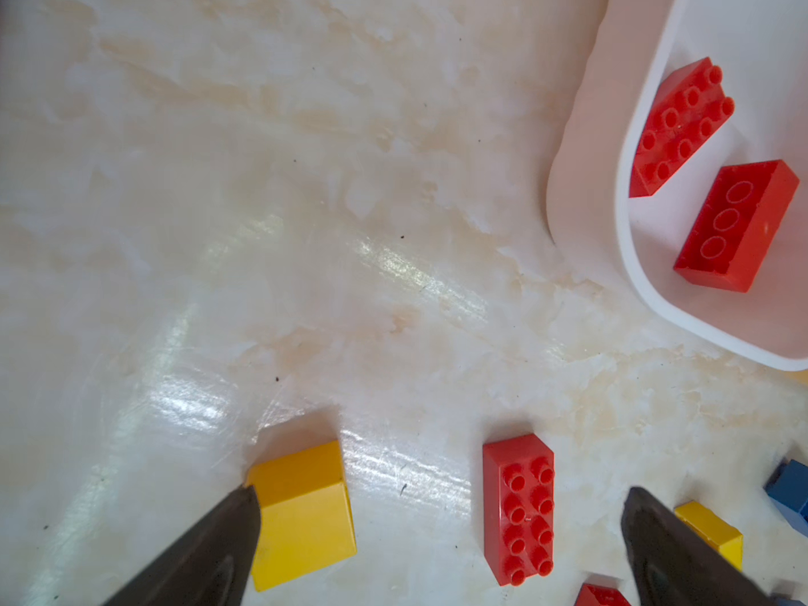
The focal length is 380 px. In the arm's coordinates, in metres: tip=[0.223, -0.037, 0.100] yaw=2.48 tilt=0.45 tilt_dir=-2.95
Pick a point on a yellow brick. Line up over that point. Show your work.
Yellow brick: at (308, 538)
Where the gripper would land: (377, 376)
Offset right in the image ≈ -0.033 m
Offset up in the image ≈ -0.047 m
Image right, in the arm's axes = (cos(yaw), sin(yaw)) = (cos(2.48), sin(2.48)) = (-0.789, 0.614)
Image up, in the arm's axes = (-sin(yaw), cos(yaw)) = (-0.614, -0.789)
Move = offset right × image right + offset up × image up = -0.033 × (-0.789, 0.614) + (-0.047) × (-0.614, -0.789) = (0.055, 0.017) m
Goal = tip + move = (0.223, -0.037) + (0.055, 0.017) = (0.278, -0.020) m
Distance to move = √(0.055² + 0.017²) = 0.058 m
Lined up before moving (within 0.02 m)? 0.058 ≥ 0.02, so no
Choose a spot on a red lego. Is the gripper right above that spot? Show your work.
Red lego: at (723, 252)
Where the gripper would land: (377, 376)
Offset right in the image ≈ 0.180 m
Offset up in the image ≈ 0.052 m
Image right, in the arm's axes = (cos(yaw), sin(yaw)) = (cos(2.48), sin(2.48)) = (-0.789, 0.614)
Image up, in the arm's axes = (-sin(yaw), cos(yaw)) = (-0.614, -0.789)
Move = offset right × image right + offset up × image up = 0.180 × (-0.789, 0.614) + 0.052 × (-0.614, -0.789) = (-0.174, 0.069) m
Goal = tip + move = (0.223, -0.037) + (-0.174, 0.069) = (0.049, 0.032) m
Distance to move = √((-0.174)² + 0.069²) = 0.187 m
Lined up (within 0.02 m)? 0.187 ≥ 0.02, so no
